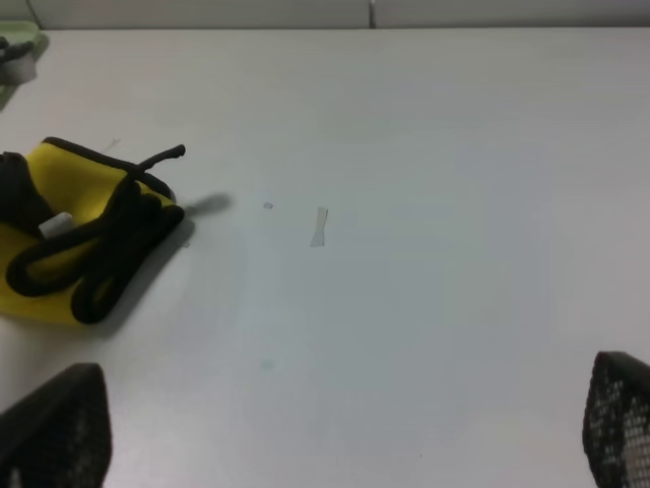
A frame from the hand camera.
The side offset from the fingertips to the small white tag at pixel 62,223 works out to 16 centimeters left.
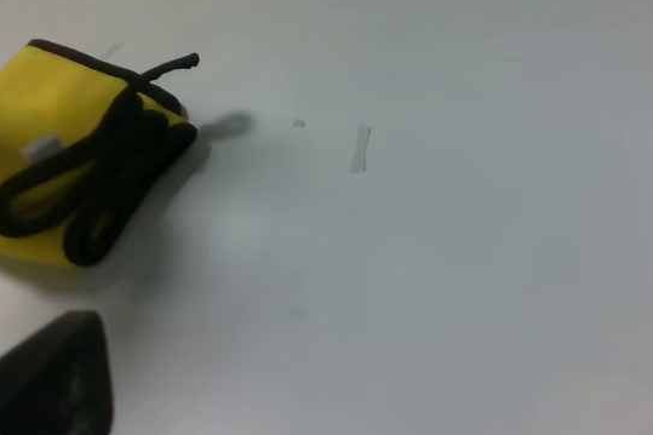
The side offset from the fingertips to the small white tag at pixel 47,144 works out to 16 centimeters left.
